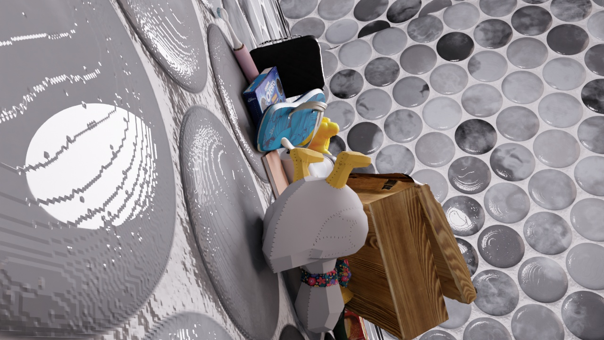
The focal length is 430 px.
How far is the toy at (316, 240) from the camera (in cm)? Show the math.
Opposite edges: (360, 152), (304, 326)
Physical span across the line of sight ≈ 25.6 cm
Apparent span = √((360 − 304)² + (326 − 152)²) = 183 px
Depth = focal length × physical span / apparent span = 430 × 25.6 / 183 = 60.2 cm
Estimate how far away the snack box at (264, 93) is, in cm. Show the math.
Opposite edges: (275, 66), (255, 126)
Physical span across the line of sight ≈ 11.8 cm
Apparent span = √((275 − 255)² + (126 − 66)²) = 63 px
Depth = focal length × physical span / apparent span = 430 × 11.8 / 63 = 80.5 cm
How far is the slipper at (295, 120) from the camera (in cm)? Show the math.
Opposite edges: (257, 132), (326, 107)
Physical span across the line of sight ≈ 13.9 cm
Apparent span = √((326 − 257)² + (132 − 107)²) = 73 px
Depth = focal length × physical span / apparent span = 430 × 13.9 / 73 = 81.9 cm
